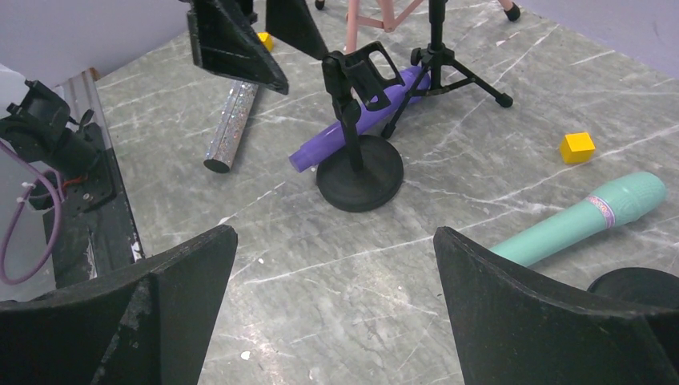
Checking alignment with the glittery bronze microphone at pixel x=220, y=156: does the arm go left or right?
Left.
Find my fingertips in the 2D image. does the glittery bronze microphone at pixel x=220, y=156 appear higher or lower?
Higher.
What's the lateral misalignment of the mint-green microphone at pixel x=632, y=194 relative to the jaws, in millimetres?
Right by 289 millimetres.
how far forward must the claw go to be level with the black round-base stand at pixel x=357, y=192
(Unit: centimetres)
19.9 centimetres.
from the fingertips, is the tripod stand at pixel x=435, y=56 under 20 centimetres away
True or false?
False.
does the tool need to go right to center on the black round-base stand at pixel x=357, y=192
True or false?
True.
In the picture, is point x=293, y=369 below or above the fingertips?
Below.
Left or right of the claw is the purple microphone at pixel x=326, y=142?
Left.
